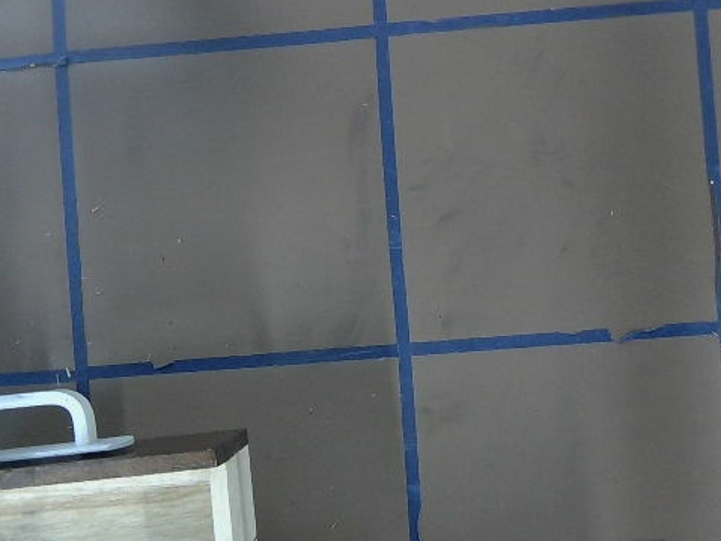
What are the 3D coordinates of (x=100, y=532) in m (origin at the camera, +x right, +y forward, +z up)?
(-0.151, 0.397, -0.152)

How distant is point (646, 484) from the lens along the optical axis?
1.680 ft

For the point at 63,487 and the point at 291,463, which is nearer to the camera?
the point at 63,487

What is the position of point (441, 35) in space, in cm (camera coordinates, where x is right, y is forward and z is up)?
(6.1, 53.3, 17.5)

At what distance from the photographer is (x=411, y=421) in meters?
0.518

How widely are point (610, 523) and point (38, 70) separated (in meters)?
0.549

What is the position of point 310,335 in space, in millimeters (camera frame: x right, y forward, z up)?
(-37, 523, -49)

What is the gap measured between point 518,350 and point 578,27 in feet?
0.802

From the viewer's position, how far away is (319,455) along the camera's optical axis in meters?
0.518

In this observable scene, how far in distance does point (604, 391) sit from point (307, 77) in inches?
12.69

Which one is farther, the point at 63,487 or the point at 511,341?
the point at 511,341

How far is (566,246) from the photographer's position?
1.715ft

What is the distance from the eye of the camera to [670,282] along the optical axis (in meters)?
0.520

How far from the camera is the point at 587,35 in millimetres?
531

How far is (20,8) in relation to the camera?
540 millimetres

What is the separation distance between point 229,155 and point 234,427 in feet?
0.669

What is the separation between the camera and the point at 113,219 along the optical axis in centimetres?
53.0

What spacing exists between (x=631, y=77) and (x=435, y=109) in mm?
147

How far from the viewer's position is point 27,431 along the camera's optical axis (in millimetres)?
523

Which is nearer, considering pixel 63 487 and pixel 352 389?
pixel 63 487

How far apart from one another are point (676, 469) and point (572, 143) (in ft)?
0.834
